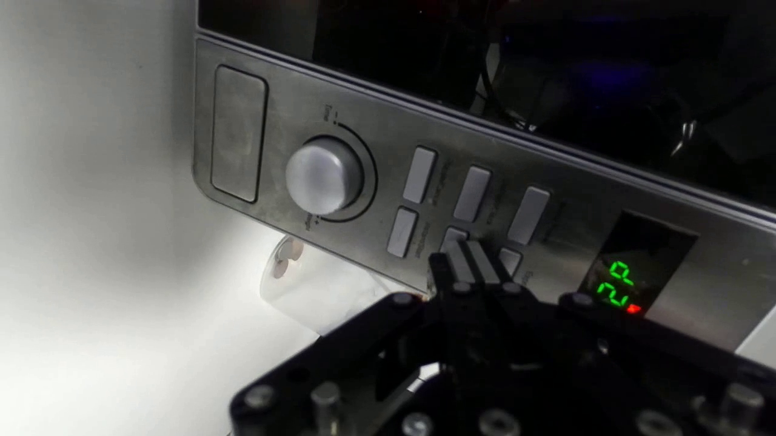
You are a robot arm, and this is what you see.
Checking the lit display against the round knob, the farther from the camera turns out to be the round knob.
